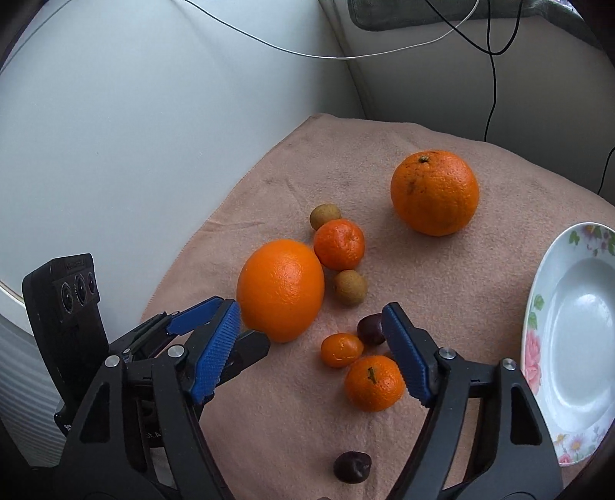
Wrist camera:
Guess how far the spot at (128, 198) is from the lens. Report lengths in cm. Approximately 20.7 cm
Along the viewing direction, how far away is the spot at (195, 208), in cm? Approximately 28.0 cm
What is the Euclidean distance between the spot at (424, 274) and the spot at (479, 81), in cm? Approximately 31.2 cm
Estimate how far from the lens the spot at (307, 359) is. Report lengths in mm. Approximately 162 mm
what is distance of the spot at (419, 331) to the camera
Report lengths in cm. Approximately 8.4 cm
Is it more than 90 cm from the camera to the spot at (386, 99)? No
